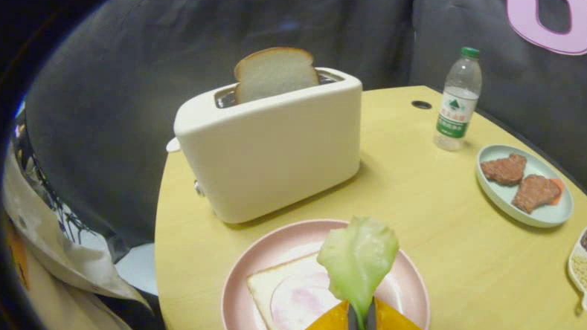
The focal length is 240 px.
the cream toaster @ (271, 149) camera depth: 0.258 metres
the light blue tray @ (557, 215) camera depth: 0.199 metres
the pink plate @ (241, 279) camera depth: 0.217 metres
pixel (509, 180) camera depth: 0.273 metres
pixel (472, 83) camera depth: 0.291 metres
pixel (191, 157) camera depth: 0.234 metres
